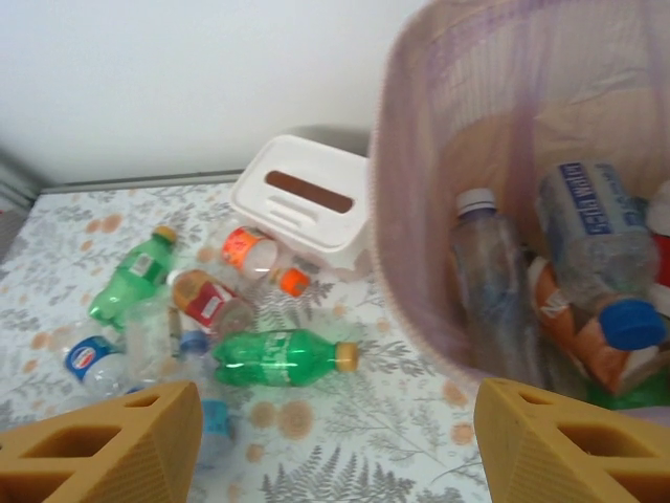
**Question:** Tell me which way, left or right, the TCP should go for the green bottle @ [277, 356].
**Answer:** left

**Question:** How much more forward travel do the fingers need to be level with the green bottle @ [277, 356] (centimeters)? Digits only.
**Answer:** 26.3

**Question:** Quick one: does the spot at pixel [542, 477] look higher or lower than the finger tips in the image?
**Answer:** lower

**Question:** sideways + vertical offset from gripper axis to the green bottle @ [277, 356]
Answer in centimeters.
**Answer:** 6.0 to the left and 21.3 down

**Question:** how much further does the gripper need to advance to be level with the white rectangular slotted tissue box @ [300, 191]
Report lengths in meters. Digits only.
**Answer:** 0.401

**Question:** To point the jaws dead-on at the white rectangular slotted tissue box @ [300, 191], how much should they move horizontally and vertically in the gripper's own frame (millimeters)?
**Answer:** 42 to the left and 81 down

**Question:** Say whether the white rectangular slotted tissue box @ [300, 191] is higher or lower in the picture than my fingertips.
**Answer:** higher

